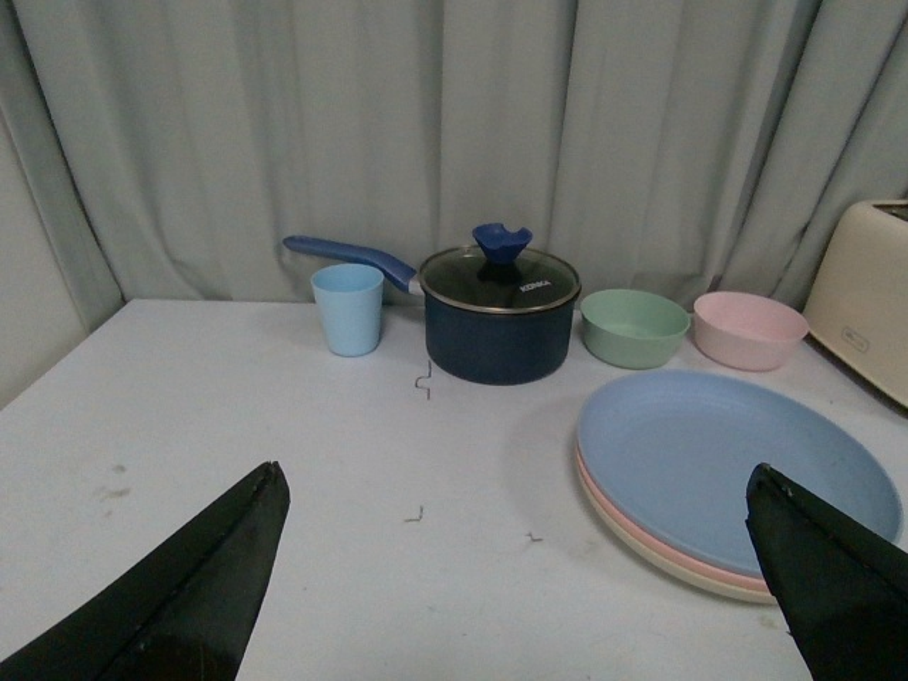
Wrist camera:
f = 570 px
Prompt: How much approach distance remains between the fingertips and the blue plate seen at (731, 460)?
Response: 287 mm

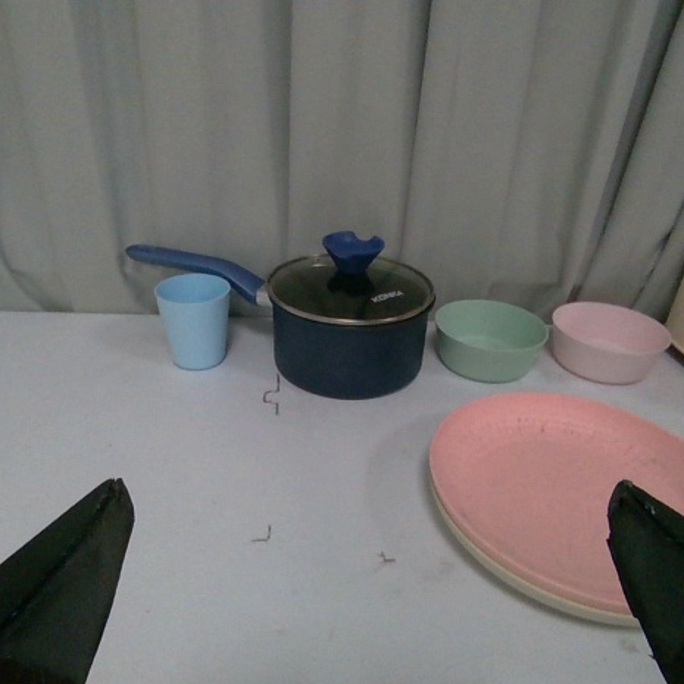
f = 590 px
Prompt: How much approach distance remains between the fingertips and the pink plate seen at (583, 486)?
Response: 277 mm

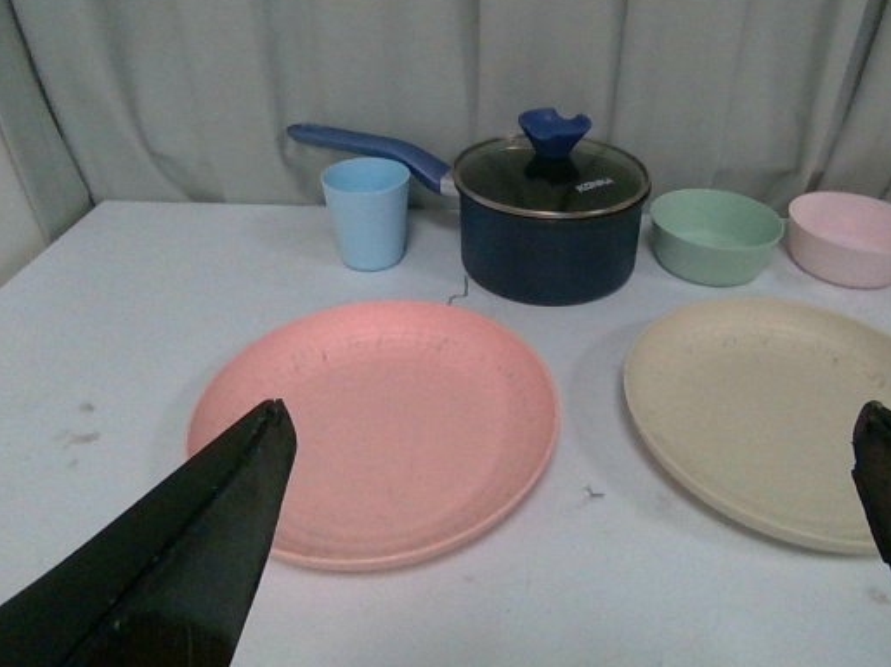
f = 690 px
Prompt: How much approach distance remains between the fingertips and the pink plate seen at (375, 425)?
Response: 261 mm

